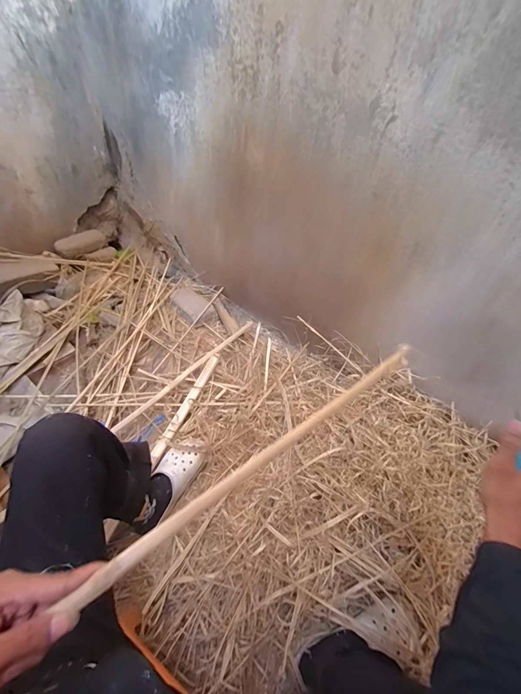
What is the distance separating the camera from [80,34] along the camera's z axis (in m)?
1.069

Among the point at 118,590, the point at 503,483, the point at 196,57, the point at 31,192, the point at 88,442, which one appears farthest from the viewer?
the point at 31,192

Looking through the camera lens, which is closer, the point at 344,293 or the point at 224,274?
the point at 344,293

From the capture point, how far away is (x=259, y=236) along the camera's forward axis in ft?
3.519

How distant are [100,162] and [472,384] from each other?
161.7 cm

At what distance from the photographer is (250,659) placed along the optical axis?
0.624 meters

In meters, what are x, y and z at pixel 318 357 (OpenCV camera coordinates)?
(0.198, 0.035, 1.105)

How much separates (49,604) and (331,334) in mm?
894

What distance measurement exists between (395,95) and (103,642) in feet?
3.282

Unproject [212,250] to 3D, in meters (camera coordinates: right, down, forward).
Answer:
(-0.196, -0.391, 1.298)

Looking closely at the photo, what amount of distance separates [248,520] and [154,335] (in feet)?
2.427

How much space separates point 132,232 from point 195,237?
0.508m

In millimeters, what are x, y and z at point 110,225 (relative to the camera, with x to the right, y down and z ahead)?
(-735, -595, 1571)

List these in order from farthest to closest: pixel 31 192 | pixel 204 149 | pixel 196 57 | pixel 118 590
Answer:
pixel 31 192 > pixel 204 149 > pixel 196 57 > pixel 118 590

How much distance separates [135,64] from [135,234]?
75.9cm

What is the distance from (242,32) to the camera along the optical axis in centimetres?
73.2

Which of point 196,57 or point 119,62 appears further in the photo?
point 119,62

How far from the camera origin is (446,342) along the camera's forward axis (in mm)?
814

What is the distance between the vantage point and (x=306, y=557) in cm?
68.6

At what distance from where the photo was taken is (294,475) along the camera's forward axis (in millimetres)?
789

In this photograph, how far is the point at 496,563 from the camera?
1.087ft

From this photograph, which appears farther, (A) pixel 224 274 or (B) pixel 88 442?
(A) pixel 224 274

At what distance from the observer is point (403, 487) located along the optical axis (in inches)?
30.07
